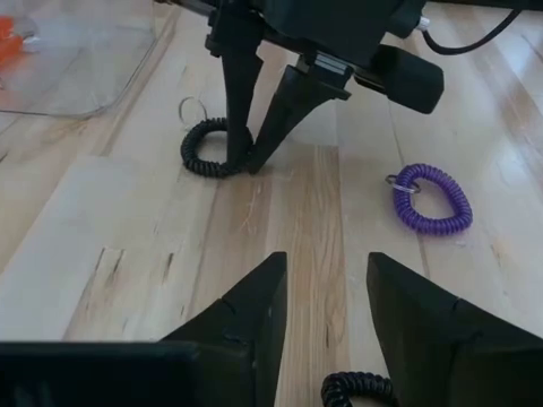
Operator: camera to the surface at (355, 346) distance pls
I need it in millimeters. Tell me briefly.
Robot: Around 167 millimetres.
Operator: What's the depth to the surface at (180, 319), in millimeters? Tell me briefly.
Robot: 176 millimetres.
Operator: Kindly provide the distance between the surface at (180, 319) and the surface at (188, 39). I need it in millimeters. Tell me briefly.
Robot: roughly 285 millimetres
